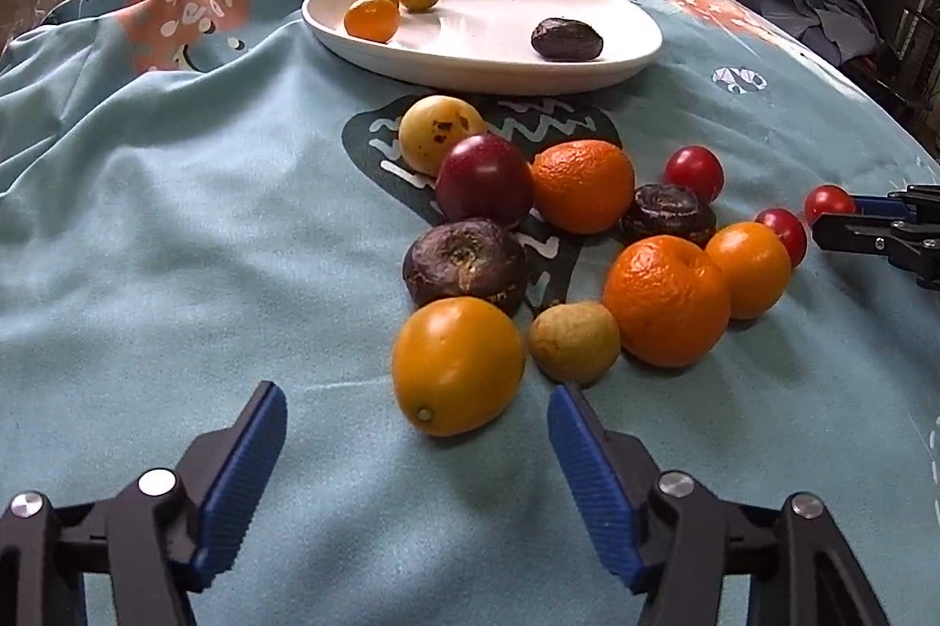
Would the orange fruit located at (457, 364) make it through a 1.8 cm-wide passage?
No
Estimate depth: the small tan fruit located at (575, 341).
13.9 cm
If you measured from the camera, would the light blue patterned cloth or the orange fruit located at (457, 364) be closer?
The orange fruit
